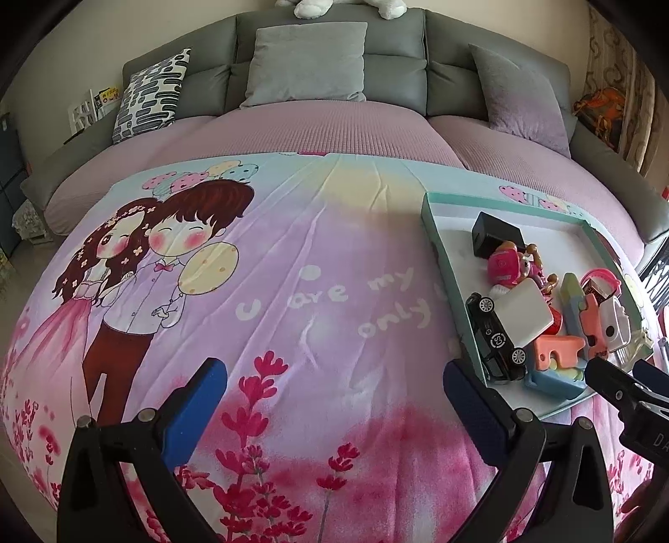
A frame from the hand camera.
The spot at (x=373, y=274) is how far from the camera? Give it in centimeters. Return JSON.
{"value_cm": 22.0}
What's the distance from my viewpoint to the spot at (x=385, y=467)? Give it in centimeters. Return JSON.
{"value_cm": 12.6}
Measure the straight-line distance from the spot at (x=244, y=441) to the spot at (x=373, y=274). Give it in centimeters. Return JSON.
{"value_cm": 16.5}
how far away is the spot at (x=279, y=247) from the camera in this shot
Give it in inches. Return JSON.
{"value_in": 9.5}
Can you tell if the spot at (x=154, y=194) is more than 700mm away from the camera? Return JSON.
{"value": false}
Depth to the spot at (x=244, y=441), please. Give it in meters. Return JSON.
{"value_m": 0.135}
